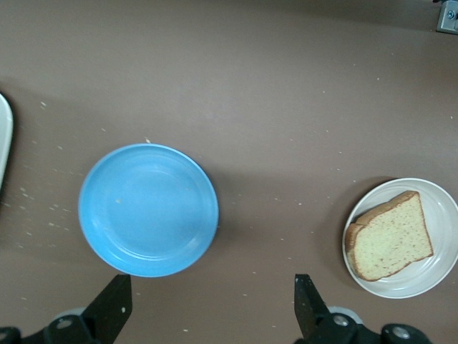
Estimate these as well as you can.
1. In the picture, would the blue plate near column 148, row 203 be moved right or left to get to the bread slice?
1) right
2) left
1)
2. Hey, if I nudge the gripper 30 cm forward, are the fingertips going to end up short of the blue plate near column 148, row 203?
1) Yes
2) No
2)
